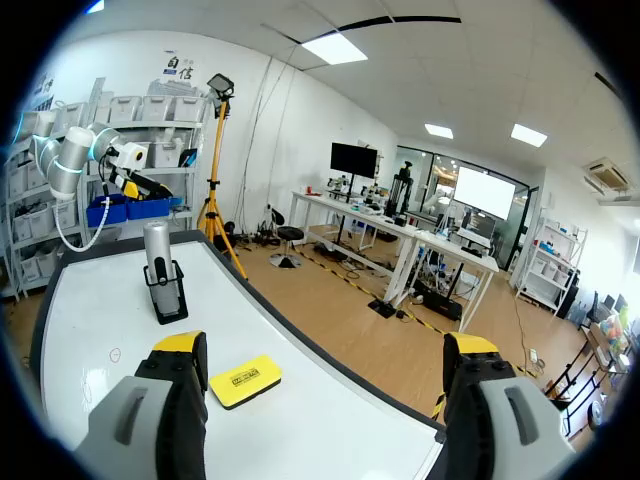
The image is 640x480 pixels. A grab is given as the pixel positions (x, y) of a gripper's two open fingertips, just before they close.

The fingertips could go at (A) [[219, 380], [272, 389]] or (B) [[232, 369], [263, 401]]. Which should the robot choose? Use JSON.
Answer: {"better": "B", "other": "too_narrow"}

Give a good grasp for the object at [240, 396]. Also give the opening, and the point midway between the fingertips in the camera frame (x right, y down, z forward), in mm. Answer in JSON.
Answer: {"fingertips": [[233, 366], [267, 401]], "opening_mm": 83, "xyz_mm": [-116, 211, 253]}

